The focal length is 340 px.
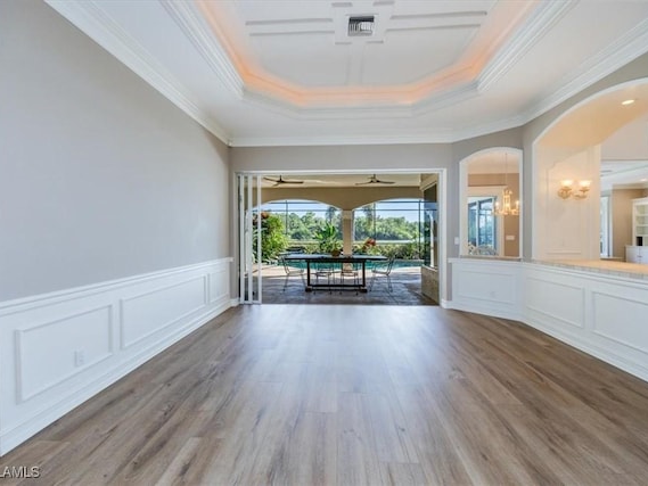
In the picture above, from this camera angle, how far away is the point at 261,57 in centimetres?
396

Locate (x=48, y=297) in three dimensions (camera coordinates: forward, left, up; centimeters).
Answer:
(233, 186, -37)

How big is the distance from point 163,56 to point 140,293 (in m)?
2.34

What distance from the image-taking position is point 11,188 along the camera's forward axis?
2078 millimetres

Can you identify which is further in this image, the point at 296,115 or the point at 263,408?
the point at 296,115

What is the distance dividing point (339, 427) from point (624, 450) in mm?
1685

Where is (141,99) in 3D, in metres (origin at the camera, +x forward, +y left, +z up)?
(3.40, 1.80, 1.42)

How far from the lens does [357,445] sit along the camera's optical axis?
2066 millimetres

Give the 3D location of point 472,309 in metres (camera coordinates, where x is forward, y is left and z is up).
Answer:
(5.57, -2.41, -1.07)

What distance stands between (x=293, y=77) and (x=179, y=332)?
3.54 metres

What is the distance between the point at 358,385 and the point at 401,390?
0.36 meters

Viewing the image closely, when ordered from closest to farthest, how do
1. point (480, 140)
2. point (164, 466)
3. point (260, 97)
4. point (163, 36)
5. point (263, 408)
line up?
1. point (164, 466)
2. point (263, 408)
3. point (163, 36)
4. point (260, 97)
5. point (480, 140)

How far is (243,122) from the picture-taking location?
17.3 ft

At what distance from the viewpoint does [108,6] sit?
264 cm

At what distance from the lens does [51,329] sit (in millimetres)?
2369

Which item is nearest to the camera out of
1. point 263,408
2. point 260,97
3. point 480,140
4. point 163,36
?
point 263,408

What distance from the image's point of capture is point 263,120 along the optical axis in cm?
519

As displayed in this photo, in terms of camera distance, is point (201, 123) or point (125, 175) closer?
point (125, 175)

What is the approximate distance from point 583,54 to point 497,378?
3.25 m

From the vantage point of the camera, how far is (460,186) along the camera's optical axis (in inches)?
226

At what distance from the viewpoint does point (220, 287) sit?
5.65 metres

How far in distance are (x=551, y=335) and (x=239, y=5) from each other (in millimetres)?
5033

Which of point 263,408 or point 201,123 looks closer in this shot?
point 263,408
